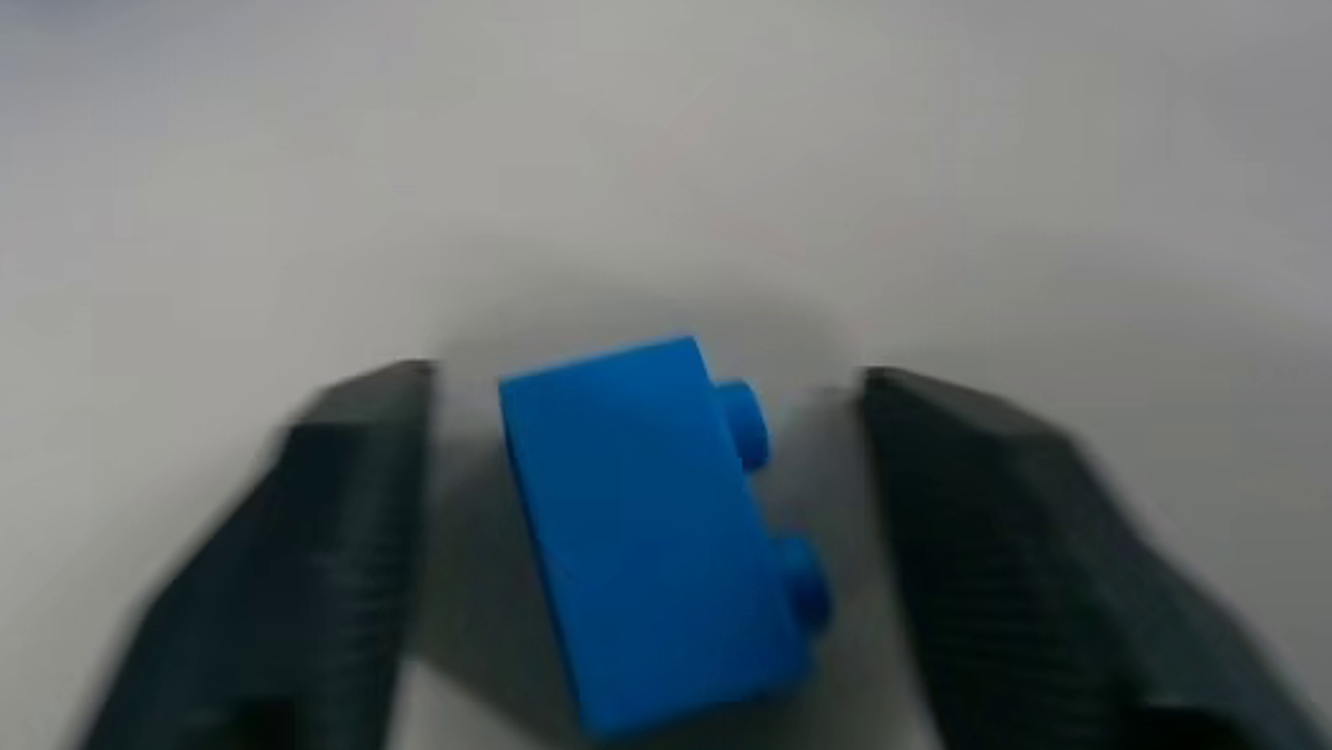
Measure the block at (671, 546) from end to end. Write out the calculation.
Actual size ≈ 3.2 cm
Endpoints: (620, 354), (715, 707)
Size in the image = sqrt((715 - 620)^2 + (707 - 354)^2) = 366 px
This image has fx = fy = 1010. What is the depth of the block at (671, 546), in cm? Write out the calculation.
Distance = focal length * actual size / size in the image = 1010 * 3.2 / 366 = 8.8 cm
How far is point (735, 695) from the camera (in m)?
0.079
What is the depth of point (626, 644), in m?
0.080
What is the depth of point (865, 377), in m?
0.095
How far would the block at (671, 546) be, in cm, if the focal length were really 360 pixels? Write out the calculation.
Distance = focal length * actual size / size in the image = 360 * 3.2 / 366 = 3.1 cm
